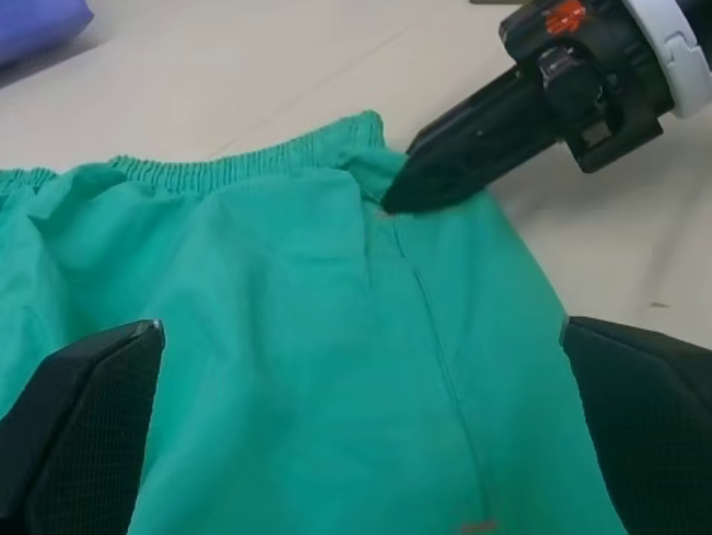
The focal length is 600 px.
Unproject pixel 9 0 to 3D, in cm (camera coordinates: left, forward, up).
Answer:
(24.4, 40.4, 18.9)

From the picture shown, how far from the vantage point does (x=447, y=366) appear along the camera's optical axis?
0.181m

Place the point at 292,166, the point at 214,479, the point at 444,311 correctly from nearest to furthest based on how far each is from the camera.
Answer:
the point at 214,479, the point at 444,311, the point at 292,166

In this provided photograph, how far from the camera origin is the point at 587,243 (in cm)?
22.4

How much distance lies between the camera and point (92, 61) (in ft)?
1.438

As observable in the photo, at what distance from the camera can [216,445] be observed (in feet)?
0.518

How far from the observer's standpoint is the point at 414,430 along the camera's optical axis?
0.167 metres

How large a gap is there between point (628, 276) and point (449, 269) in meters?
0.060

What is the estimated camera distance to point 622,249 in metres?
0.218

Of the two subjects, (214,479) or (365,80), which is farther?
(365,80)

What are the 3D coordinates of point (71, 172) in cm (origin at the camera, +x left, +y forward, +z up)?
(13.1, 26.5, 4.4)

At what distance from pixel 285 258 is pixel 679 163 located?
0.544 feet

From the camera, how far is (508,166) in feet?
0.741

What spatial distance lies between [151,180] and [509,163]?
16.7 cm

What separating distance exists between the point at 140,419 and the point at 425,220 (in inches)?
6.44

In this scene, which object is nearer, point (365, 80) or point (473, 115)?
point (473, 115)

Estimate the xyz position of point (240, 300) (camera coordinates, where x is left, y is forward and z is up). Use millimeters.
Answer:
(38, 191, -11)

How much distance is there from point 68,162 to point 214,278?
0.180 metres

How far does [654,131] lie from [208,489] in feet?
0.601

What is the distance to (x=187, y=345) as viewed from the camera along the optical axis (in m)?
0.180

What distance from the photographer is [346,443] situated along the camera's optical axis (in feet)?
0.545

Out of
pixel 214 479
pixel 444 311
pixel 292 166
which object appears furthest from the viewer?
pixel 292 166

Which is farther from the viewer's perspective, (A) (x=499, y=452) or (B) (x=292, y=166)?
(B) (x=292, y=166)
